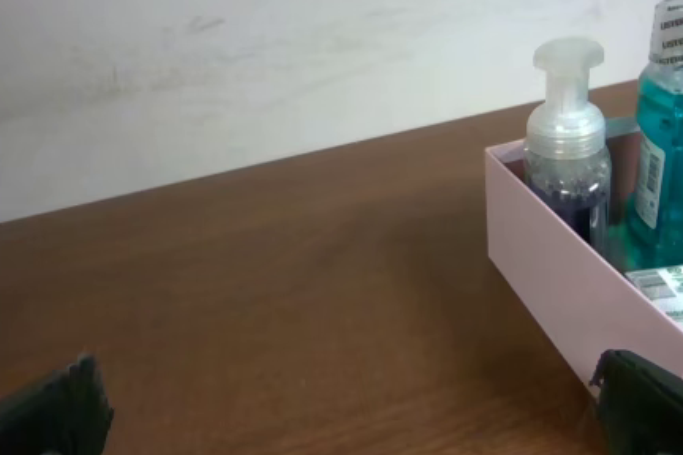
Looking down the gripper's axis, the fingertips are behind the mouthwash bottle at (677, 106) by 21.5 centimetres.
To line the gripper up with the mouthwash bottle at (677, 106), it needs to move 18.3 centimetres right.
